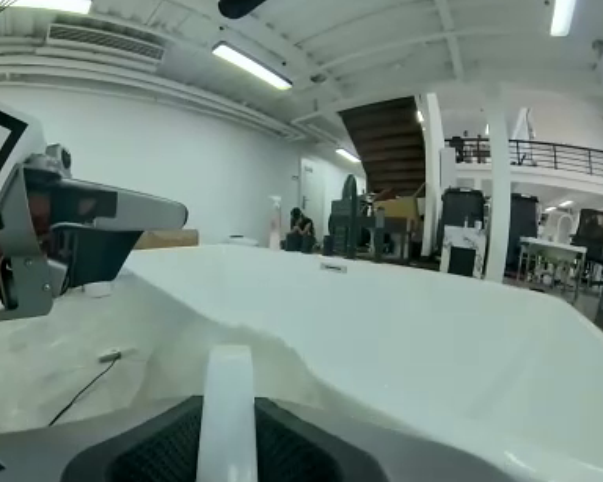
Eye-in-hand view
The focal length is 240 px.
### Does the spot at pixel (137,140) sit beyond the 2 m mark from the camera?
Yes

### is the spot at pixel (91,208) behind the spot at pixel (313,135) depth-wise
No

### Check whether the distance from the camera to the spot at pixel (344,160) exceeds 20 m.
No

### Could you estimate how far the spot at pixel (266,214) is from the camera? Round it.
~4.6 m

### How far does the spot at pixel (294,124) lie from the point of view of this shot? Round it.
~4.4 m

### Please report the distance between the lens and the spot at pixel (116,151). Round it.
~2.4 m

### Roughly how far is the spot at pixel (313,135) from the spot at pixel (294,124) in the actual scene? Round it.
~0.6 m

